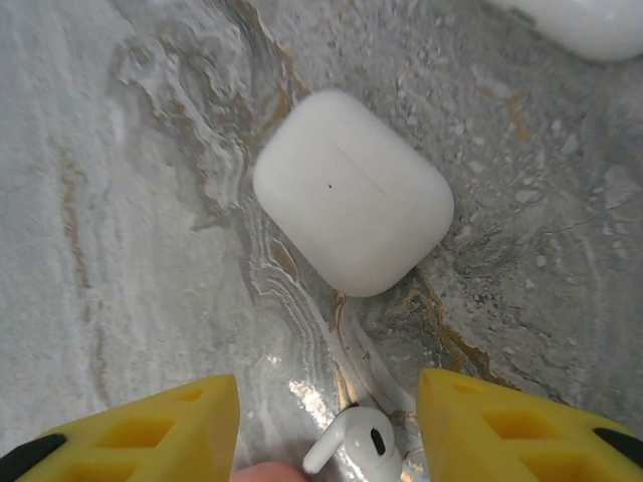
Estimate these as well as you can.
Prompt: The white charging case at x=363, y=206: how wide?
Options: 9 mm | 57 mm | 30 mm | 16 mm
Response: 57 mm

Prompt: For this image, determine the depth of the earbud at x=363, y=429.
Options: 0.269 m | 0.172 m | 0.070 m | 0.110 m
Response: 0.110 m

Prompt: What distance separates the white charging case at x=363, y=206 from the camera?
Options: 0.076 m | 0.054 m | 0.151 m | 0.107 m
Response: 0.107 m

